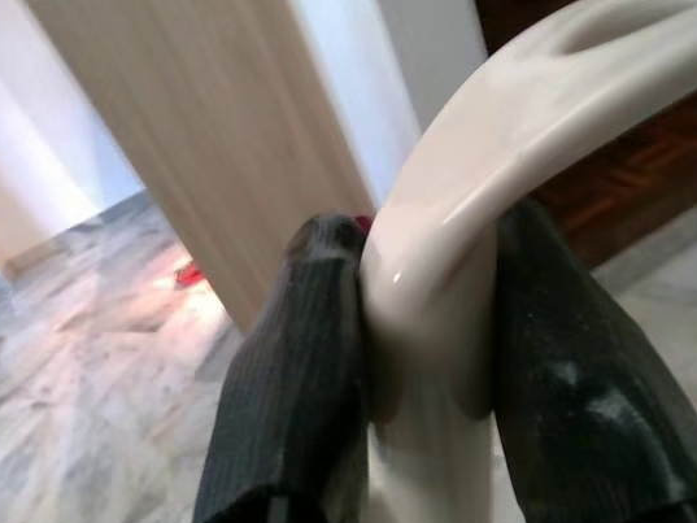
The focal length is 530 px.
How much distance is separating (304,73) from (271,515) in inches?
44.08

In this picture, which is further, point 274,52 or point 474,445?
point 274,52

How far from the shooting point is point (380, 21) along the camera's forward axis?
75.2cm

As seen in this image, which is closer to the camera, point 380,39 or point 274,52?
point 380,39

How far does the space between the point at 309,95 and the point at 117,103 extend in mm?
384

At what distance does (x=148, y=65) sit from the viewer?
0.990 meters

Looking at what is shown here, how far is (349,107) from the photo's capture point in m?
1.019

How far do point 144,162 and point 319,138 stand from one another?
1.231ft

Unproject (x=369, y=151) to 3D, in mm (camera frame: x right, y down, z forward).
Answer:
(42, -228, 1060)

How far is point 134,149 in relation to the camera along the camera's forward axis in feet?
3.430

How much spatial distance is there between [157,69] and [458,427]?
1.076m

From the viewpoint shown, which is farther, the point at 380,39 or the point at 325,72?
the point at 325,72

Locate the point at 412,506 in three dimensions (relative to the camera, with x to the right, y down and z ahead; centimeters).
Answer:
(1.1, 4.1, 8.9)

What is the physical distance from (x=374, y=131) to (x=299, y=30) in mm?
288

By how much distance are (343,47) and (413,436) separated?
0.911 meters

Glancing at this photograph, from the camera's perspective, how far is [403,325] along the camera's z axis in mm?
67

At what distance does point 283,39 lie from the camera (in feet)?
3.466

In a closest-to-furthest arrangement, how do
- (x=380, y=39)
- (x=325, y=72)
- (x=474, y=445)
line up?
(x=474, y=445) → (x=380, y=39) → (x=325, y=72)

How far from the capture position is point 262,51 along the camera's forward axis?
105.2 cm

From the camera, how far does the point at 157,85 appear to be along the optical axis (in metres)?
1.010

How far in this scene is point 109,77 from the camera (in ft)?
3.206

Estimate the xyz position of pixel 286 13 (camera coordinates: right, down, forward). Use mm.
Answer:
(-126, -503, 1037)

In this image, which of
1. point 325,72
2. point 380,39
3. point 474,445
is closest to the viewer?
point 474,445
